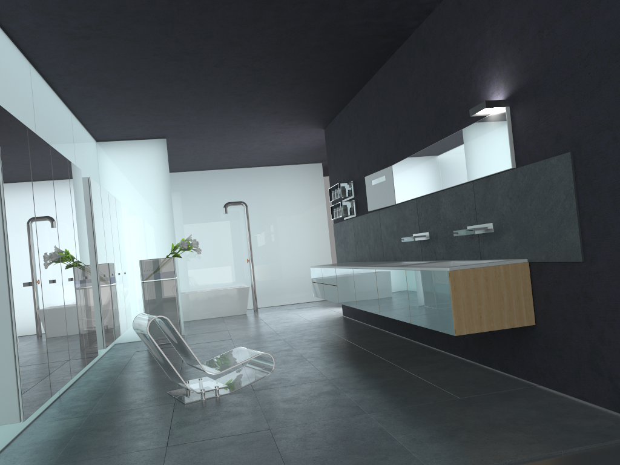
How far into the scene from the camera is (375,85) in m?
7.77

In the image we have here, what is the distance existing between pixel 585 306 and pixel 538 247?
2.06 feet

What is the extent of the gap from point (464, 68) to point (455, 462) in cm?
374

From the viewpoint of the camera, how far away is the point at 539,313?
446cm

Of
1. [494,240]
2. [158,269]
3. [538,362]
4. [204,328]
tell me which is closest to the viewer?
[538,362]

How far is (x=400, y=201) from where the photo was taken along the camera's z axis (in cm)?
713

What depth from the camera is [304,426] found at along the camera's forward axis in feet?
13.4

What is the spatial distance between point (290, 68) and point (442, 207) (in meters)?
2.83

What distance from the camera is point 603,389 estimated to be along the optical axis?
3.82 meters

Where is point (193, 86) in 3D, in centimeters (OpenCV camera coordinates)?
(-163, -219, 749)

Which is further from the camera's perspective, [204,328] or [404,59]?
[204,328]

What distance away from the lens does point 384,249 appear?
26.1ft

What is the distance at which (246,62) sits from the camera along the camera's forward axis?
677 cm

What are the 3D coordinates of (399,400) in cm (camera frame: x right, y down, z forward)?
(76, 132, 454)

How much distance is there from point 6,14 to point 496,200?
4.82m

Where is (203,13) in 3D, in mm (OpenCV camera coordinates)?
(-1061, -2289, 5328)

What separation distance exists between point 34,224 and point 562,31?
4.30 m

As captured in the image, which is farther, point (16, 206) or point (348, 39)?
point (348, 39)

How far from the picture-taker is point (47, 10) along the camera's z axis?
195 inches

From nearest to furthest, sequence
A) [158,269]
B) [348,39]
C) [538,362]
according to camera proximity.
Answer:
[538,362] → [348,39] → [158,269]

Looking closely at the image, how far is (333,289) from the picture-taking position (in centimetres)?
827

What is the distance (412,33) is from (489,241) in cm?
282

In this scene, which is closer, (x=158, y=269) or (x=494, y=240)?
(x=494, y=240)
